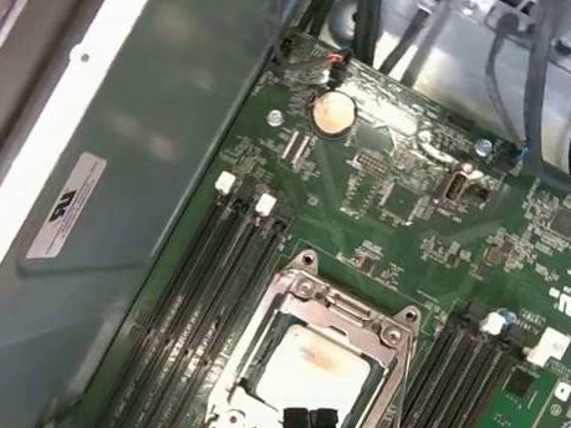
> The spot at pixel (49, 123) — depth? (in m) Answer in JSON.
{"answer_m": 0.088}
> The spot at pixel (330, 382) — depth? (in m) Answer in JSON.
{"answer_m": 0.222}
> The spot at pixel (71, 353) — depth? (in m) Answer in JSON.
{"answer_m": 0.197}
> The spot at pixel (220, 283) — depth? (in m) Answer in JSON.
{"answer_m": 0.230}
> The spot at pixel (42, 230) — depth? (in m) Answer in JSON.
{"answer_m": 0.120}
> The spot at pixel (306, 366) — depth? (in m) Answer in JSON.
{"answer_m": 0.223}
